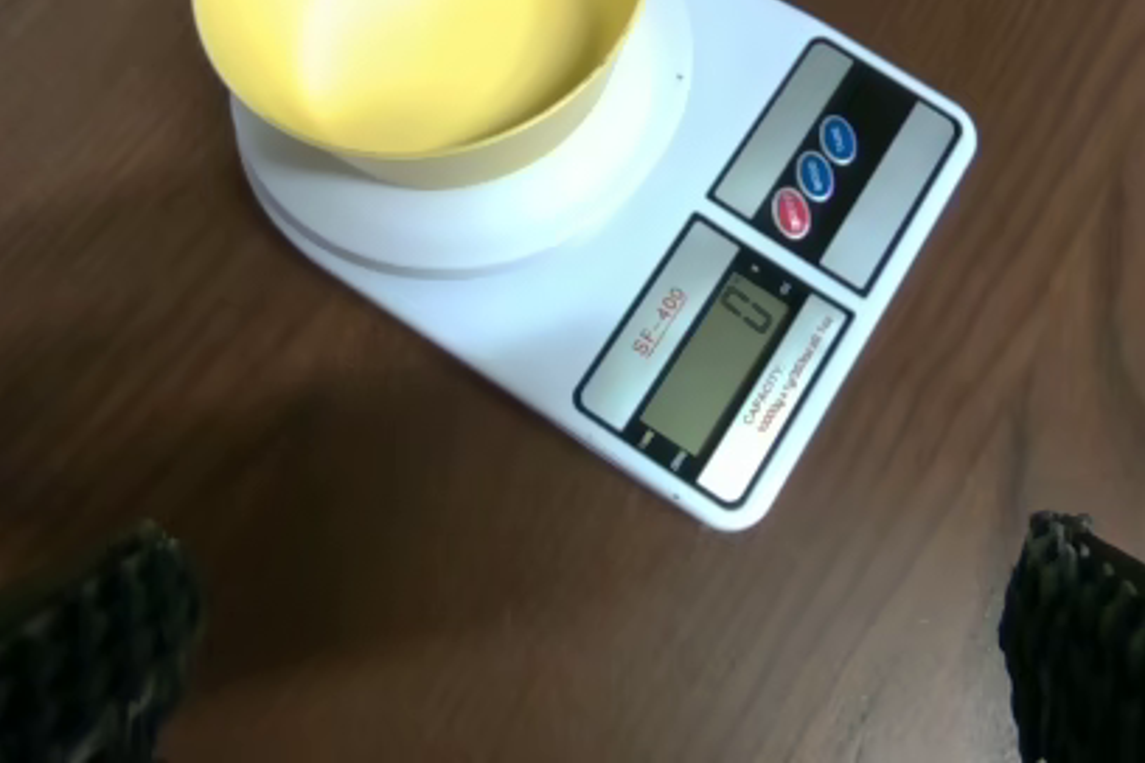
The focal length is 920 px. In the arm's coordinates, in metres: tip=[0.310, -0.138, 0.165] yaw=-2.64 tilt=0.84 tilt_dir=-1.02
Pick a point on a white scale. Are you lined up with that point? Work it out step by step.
White scale: pixel (660, 276)
Going straight down, the gripper lands at: (639, 611)
Offset right in the picture ≈ 0.007 m
Offset up in the picture ≈ 0.091 m
Picture right, in the arm's axes = (cos(yaw), sin(yaw)) = (cos(-2.64), sin(-2.64)) = (-0.877, -0.481)
Picture up, in the arm's axes = (-sin(yaw), cos(yaw)) = (0.481, -0.877)
Move = offset right × picture right + offset up × picture up = 0.007 × (-0.877, -0.481) + 0.091 × (0.481, -0.877) = (0.038, -0.083) m
Target = tip + move = (0.310, -0.138) + (0.038, -0.083) = (0.348, -0.221) m
Distance to move = √(0.038² + (-0.083)²) = 0.091 m
Lined up (within 0.02 m)? 0.091 ≥ 0.02, so no
